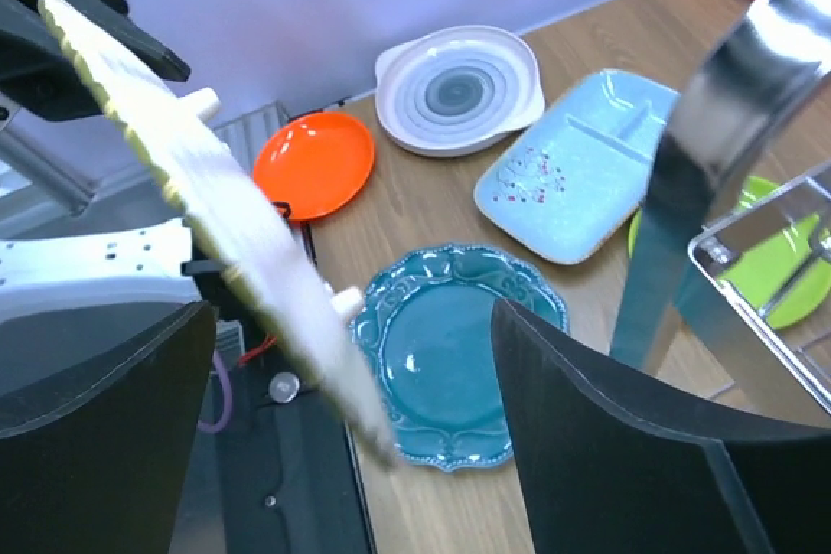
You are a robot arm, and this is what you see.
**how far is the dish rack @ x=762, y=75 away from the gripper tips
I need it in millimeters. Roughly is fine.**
Estimated at 103 mm.

